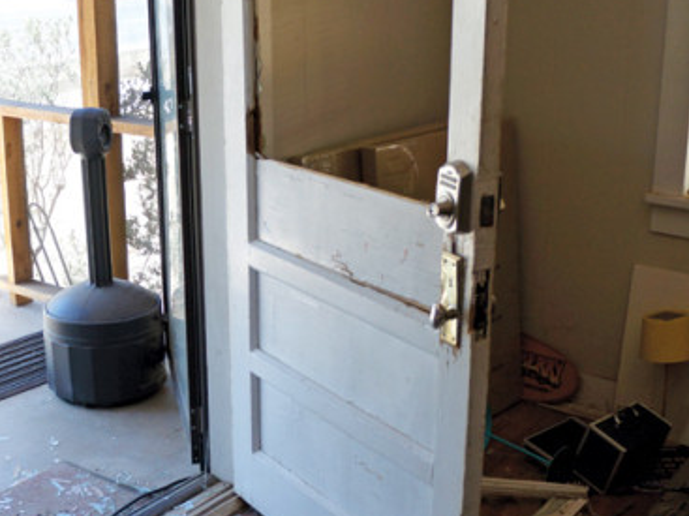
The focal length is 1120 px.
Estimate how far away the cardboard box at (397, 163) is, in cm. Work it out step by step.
Endpoints: (358, 162), (446, 162)
Physical span ≈ 21.7 cm
Apparent span = 446 - 358 = 88 px
Distance from the camera = focal length × physical span / apparent span = 1120 × 21.7 / 88 = 276.2 cm
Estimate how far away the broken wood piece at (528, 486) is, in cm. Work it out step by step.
Endpoints: (480, 487), (588, 491)
Physical span ≈ 29.8 cm
Apparent span = √((588 - 480)² + (491 - 487)²) = 108 px
Distance from the camera = focal length × physical span / apparent span = 1120 × 29.8 / 108 = 309.0 cm
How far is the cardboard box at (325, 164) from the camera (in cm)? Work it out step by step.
Endpoints: (298, 163), (360, 161)
Physical span ≈ 15.3 cm
Apparent span = √((360 - 298)² + (163 - 161)²) = 62 px
Distance from the camera = focal length × physical span / apparent span = 1120 × 15.3 / 62 = 276.4 cm
